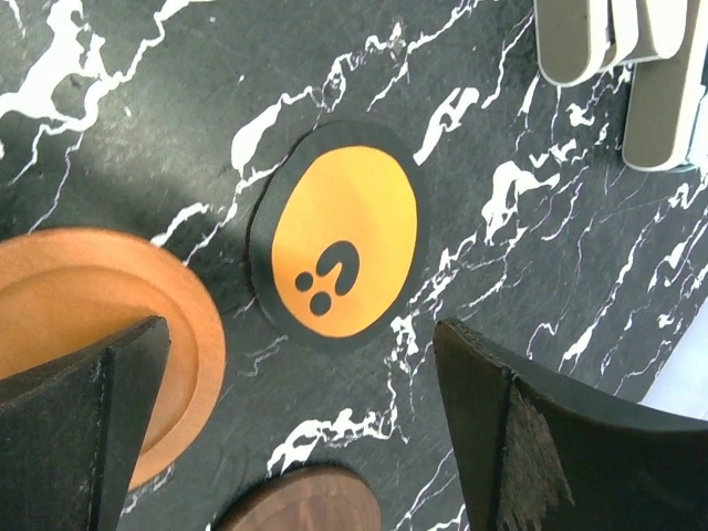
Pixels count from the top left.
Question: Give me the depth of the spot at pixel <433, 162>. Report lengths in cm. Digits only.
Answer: 20.7

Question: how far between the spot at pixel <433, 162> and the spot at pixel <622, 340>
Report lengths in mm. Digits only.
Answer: 214

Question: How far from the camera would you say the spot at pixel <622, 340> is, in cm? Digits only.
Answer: 33.1

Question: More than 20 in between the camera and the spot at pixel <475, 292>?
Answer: No

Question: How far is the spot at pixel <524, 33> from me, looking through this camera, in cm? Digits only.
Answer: 22.0

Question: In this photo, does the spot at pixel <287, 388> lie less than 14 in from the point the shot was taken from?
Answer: Yes

